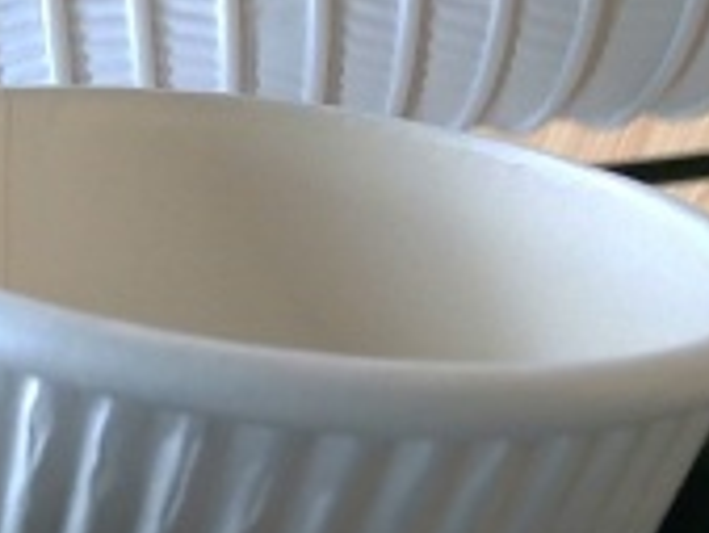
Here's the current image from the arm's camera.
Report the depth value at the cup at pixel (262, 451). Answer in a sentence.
I'd say 1.8 inches.
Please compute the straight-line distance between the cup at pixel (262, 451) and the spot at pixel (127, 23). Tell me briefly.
Around 5.0 inches.
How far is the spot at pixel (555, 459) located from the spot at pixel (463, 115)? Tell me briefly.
roughly 5.5 inches
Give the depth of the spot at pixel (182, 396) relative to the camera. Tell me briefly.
Depth: 1.7 inches.
